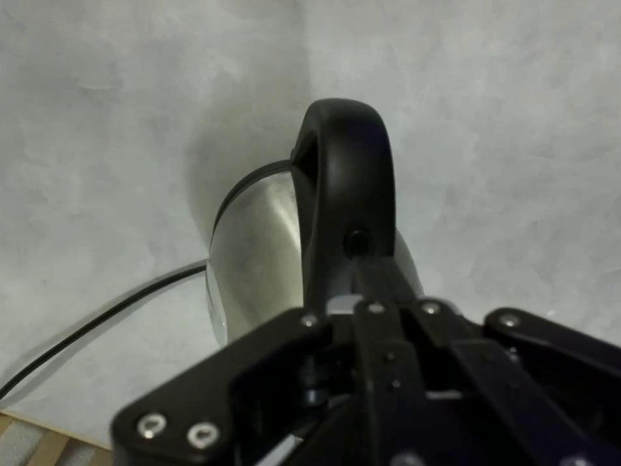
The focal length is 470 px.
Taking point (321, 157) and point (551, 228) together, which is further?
point (551, 228)

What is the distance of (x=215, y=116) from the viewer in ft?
1.361

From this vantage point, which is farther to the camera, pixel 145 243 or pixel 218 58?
pixel 145 243

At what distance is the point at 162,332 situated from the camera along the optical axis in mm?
475

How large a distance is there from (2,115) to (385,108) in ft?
1.083

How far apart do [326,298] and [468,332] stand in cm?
12.0

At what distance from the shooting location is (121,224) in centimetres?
43.4

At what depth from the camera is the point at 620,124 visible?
46.3 centimetres

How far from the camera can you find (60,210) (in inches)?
16.68

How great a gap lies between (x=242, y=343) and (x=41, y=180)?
15.12 inches

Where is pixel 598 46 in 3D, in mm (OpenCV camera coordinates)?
(258, -167, 437)

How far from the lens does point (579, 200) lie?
0.484 metres

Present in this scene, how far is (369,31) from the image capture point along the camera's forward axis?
40.9 cm

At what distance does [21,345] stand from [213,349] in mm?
188

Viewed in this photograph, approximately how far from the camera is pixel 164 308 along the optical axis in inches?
18.35

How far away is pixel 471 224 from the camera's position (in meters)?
0.479

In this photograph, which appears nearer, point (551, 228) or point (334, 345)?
point (334, 345)

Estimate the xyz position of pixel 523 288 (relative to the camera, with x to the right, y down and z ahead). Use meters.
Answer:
(0.225, 0.059, 0.510)

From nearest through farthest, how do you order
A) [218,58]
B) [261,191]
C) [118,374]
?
[261,191], [218,58], [118,374]

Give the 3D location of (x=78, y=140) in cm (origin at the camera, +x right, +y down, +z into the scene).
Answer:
(-20.2, -8.1, 40.7)

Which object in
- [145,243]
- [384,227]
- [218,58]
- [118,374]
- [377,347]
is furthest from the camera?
[118,374]

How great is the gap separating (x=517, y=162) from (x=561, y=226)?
8.7 cm
